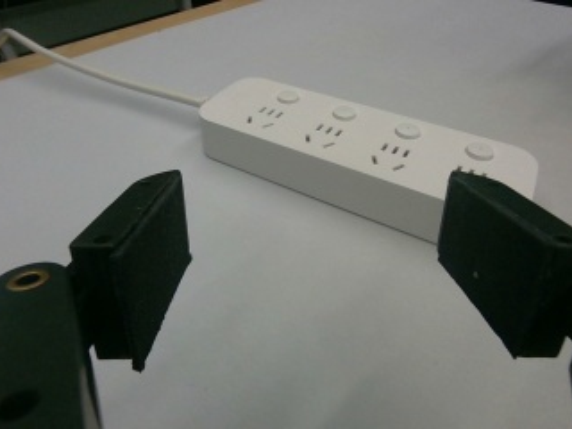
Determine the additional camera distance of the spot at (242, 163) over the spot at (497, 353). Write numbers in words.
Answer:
eighty-eight millimetres
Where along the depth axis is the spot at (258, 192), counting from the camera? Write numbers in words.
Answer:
two hundred forty-five millimetres
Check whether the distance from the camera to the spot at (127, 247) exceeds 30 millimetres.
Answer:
yes
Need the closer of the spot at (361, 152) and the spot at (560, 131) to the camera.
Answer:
the spot at (361, 152)
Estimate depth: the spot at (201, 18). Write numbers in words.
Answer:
four hundred ninety millimetres
